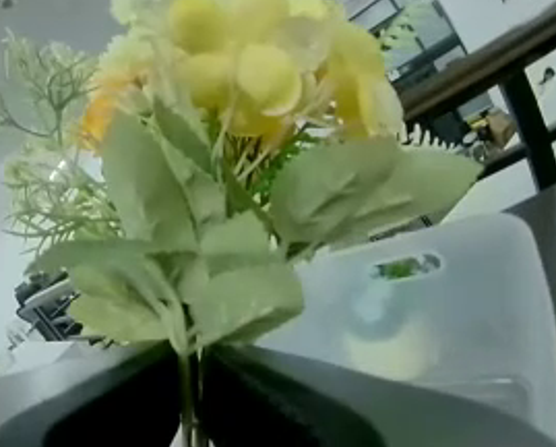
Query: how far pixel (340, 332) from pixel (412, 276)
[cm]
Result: 11.8 cm
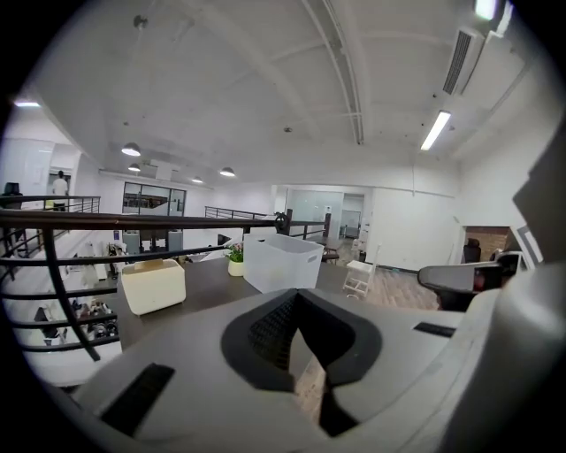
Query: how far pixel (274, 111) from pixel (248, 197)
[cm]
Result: 355.2 cm
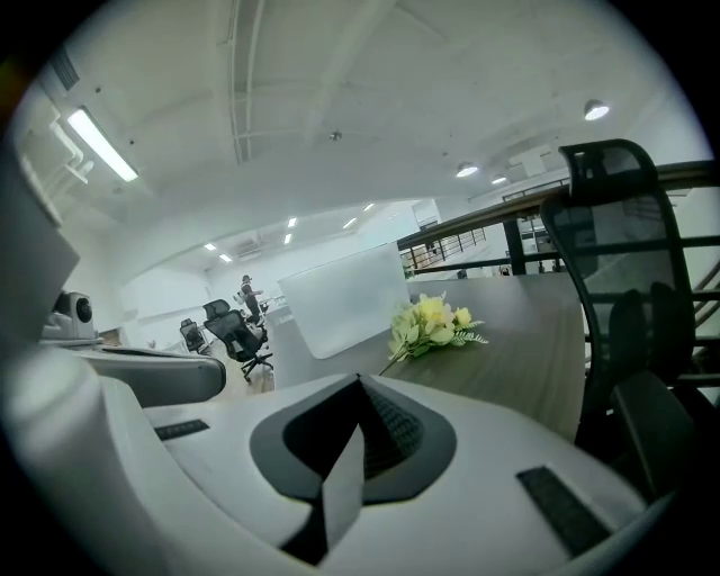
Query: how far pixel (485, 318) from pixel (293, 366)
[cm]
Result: 51.2 cm
